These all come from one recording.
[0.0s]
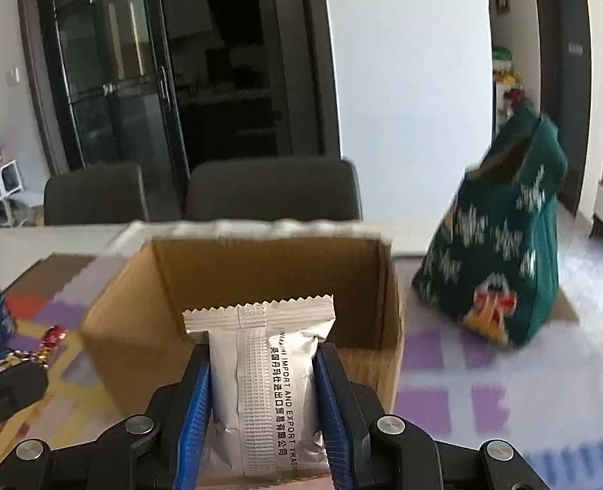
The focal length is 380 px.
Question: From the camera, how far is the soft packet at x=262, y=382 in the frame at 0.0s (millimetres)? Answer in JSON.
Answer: {"estimate_mm": 96}

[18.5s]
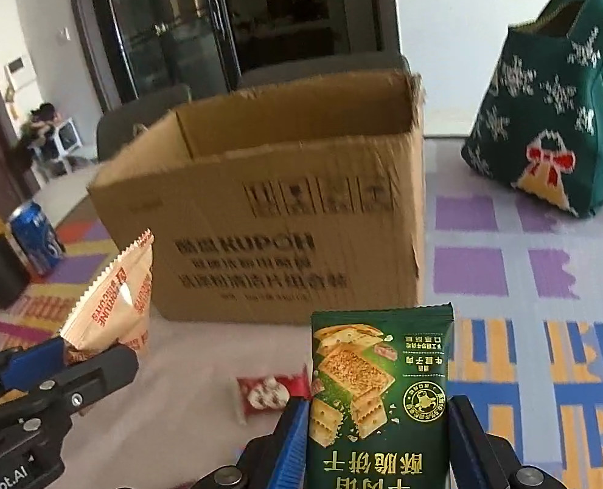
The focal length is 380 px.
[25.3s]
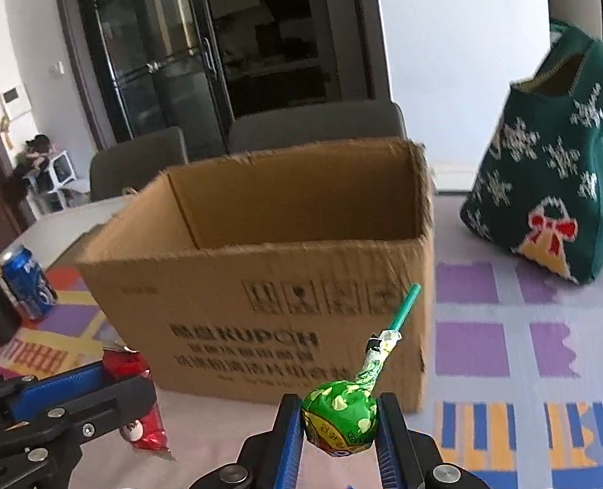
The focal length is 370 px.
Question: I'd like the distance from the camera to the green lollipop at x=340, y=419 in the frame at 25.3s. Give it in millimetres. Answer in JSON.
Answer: {"estimate_mm": 93}

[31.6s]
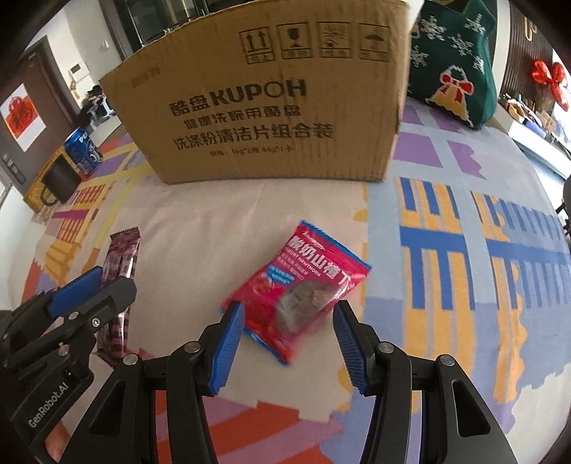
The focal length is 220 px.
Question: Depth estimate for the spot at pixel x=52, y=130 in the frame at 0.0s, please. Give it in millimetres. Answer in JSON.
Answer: {"estimate_mm": 1608}

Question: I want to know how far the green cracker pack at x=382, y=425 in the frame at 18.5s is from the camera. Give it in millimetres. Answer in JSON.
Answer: {"estimate_mm": 98}

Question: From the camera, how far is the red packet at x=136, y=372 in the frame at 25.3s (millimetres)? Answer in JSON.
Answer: {"estimate_mm": 134}

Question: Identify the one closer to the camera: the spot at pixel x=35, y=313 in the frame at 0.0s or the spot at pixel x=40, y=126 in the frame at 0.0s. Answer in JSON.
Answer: {"estimate": "spot at pixel x=35, y=313 in the frame at 0.0s"}

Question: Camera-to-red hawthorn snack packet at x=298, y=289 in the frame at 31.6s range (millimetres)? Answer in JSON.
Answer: {"estimate_mm": 122}

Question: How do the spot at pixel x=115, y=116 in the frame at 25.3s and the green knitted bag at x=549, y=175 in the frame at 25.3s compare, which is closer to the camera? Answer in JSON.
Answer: {"estimate": "green knitted bag at x=549, y=175 in the frame at 25.3s"}

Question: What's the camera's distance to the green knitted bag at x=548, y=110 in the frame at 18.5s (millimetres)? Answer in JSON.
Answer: {"estimate_mm": 276}

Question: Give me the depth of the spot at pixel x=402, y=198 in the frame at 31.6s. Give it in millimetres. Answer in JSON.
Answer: {"estimate_mm": 160}

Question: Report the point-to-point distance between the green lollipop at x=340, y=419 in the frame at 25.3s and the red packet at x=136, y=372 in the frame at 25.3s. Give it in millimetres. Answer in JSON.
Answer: {"estimate_mm": 89}

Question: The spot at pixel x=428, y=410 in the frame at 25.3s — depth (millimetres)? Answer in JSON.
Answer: {"estimate_mm": 231}

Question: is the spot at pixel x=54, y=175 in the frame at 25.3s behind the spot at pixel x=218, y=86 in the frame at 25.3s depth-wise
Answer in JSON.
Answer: {"estimate": true}

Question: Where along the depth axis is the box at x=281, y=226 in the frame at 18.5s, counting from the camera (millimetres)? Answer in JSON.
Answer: {"estimate_mm": 218}

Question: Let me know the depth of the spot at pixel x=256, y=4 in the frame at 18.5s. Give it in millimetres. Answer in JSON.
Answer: {"estimate_mm": 3130}

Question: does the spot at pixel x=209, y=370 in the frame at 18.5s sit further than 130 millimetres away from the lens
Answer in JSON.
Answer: {"estimate": true}

